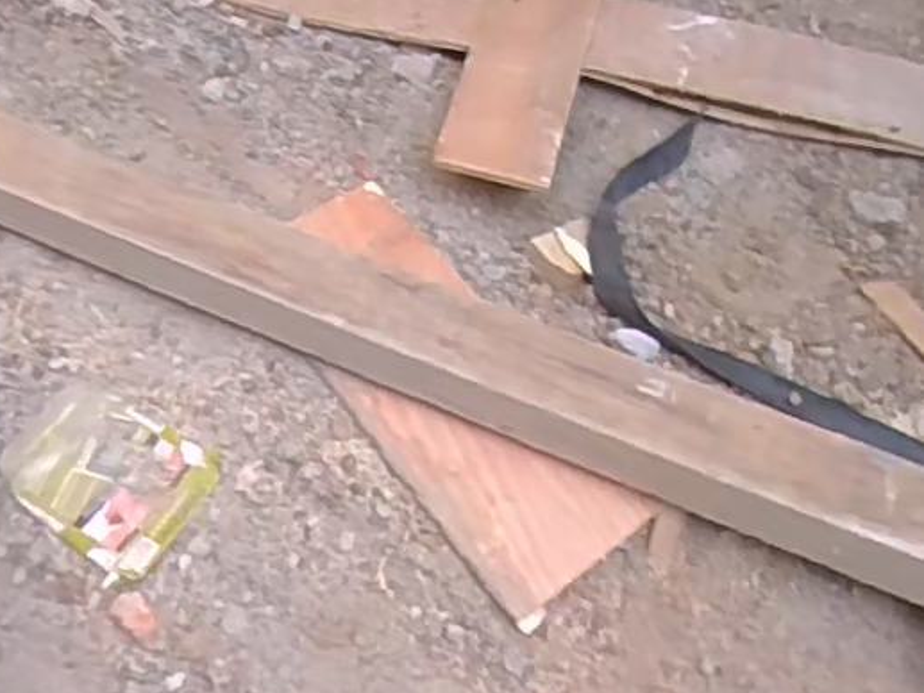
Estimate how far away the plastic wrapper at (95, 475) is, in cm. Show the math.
Endpoints: (40, 410), (175, 540)
True span ≈ 11.0 cm
Span in pixels = sqrt((175 - 40)^2 + (540 - 410)^2) = 187 px
Focal length ≈ 1040 px
Distance from the camera = focal length * true span / span in pixels = 1040 * 11.0 / 187 = 61.2 cm
